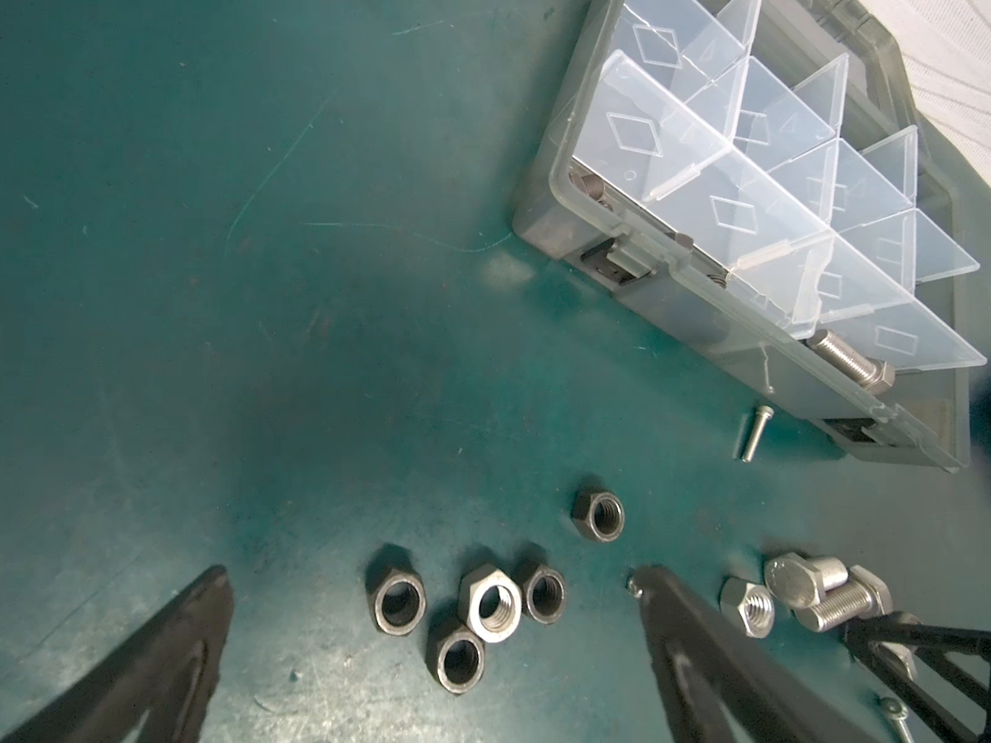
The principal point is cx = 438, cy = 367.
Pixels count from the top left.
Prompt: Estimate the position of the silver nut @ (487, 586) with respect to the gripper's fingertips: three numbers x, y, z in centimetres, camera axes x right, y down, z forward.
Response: 2.3, 3.5, 7.5

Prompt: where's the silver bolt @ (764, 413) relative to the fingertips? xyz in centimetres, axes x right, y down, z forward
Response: 20.3, -2.1, 16.1

